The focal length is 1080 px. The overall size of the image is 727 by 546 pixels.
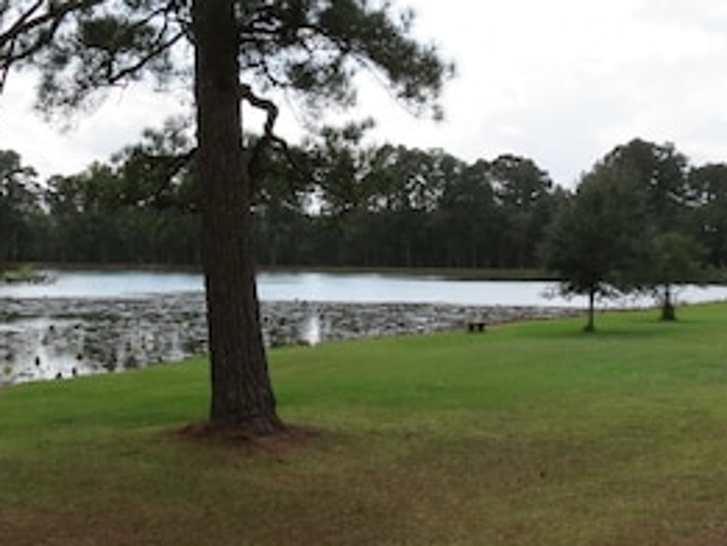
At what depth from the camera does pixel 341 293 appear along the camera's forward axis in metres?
63.8

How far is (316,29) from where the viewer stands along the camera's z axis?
32.2 feet

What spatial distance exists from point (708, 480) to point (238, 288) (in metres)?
4.50

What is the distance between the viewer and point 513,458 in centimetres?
984

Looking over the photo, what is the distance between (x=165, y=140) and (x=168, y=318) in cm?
2671

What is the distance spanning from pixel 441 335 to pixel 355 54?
1918cm

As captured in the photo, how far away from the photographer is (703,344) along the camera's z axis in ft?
79.6

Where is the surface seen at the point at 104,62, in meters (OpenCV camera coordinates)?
(-2.68, -2.17, 10.85)

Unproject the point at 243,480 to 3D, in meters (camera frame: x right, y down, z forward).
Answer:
(-0.98, 1.67, 8.65)

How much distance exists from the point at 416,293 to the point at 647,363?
4552cm

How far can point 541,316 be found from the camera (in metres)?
41.9

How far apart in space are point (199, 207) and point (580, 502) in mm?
5454

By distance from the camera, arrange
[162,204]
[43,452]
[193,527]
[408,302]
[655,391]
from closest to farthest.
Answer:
[193,527]
[43,452]
[162,204]
[655,391]
[408,302]

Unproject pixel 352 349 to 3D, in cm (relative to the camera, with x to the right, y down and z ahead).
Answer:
(-29, 165, 2340)

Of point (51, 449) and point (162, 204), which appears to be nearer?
point (51, 449)

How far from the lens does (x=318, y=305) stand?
164ft

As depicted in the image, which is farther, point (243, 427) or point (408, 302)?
point (408, 302)

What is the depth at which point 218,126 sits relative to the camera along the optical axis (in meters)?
10.2

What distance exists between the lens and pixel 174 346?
88.4 feet

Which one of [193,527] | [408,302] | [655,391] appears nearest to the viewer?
[193,527]

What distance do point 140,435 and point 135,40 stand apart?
4.03 meters

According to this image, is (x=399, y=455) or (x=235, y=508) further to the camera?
(x=399, y=455)

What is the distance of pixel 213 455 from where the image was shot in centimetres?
948
